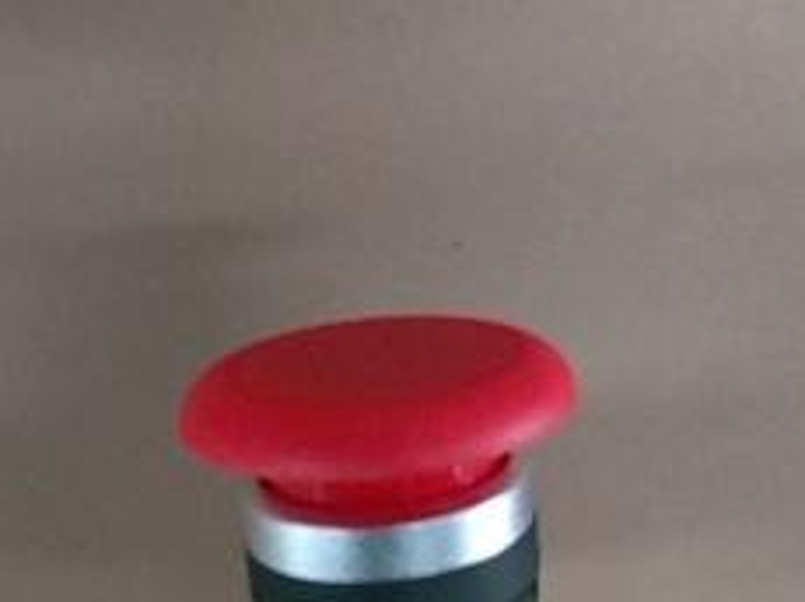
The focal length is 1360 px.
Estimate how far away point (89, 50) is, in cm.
20.6
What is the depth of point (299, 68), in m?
0.21
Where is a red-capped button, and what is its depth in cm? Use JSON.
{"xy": [383, 418], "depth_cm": 12.3}
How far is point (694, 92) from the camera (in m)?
0.21
